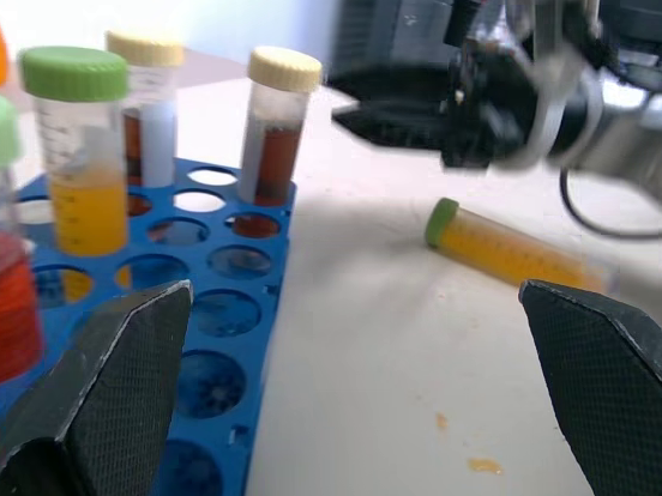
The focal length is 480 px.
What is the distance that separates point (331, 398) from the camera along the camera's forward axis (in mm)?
203

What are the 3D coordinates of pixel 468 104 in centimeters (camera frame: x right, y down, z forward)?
(7.1, -7.4, 24.7)

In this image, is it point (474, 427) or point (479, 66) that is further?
point (479, 66)

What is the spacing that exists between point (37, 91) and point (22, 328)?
3.12 inches

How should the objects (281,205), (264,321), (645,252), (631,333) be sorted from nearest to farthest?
(631,333)
(264,321)
(281,205)
(645,252)

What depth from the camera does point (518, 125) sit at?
249 millimetres

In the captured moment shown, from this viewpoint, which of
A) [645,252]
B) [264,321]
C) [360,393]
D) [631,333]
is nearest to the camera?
[631,333]

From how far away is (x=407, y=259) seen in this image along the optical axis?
0.32 meters

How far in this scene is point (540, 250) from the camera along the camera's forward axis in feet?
1.04

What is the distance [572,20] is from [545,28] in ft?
0.04

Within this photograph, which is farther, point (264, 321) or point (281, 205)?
point (281, 205)

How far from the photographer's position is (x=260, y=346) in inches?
6.39

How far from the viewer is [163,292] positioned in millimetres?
86

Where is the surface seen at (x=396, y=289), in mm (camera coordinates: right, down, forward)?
(39, 25, 284)

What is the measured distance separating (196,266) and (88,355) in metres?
0.14

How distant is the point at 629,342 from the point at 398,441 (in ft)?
0.45

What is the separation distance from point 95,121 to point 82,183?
2.5cm

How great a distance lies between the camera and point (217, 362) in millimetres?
157

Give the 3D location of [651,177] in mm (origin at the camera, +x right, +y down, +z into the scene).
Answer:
(188, -41, 282)

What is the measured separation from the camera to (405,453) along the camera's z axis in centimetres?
18.4

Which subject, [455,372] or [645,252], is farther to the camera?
[645,252]

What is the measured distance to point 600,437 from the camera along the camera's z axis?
0.247 ft

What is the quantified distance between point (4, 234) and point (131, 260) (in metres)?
0.08
